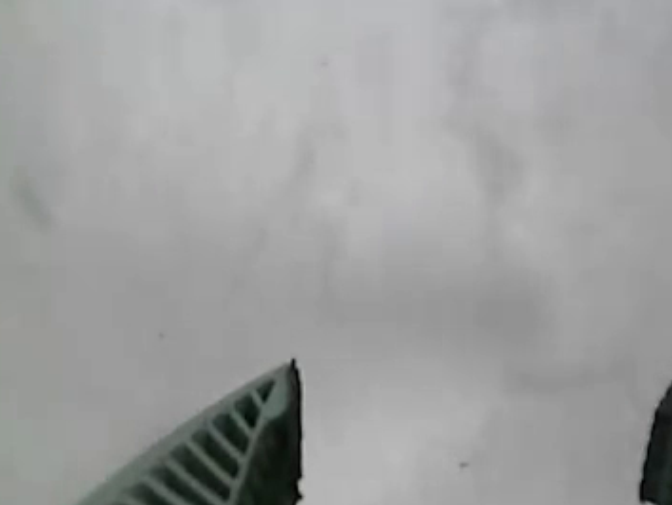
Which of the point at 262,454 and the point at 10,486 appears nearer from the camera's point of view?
the point at 262,454

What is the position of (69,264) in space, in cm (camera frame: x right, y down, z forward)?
(-4.5, 0.2, 14.7)

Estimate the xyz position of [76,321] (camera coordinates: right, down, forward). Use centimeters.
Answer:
(-4.4, 1.2, 14.8)

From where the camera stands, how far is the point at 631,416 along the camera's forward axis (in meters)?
0.140

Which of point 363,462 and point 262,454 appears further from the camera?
point 363,462

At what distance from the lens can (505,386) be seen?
141 millimetres

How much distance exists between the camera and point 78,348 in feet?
0.488

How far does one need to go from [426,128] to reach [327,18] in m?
0.023

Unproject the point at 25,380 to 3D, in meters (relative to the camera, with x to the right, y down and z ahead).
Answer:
(-0.054, 0.022, 0.151)

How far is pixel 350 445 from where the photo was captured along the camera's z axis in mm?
145

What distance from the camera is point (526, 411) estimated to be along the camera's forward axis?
14.1 centimetres

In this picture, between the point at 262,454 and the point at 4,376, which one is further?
the point at 4,376

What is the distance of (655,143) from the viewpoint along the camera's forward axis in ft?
0.439

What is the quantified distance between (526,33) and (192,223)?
6.2cm

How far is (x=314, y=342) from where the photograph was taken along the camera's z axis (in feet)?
0.470

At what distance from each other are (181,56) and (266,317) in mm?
45

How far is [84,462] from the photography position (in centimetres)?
15.0

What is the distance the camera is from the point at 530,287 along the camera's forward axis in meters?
0.139

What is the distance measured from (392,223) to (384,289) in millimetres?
11

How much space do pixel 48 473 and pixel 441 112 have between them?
9.2 cm

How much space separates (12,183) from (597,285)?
9.9cm
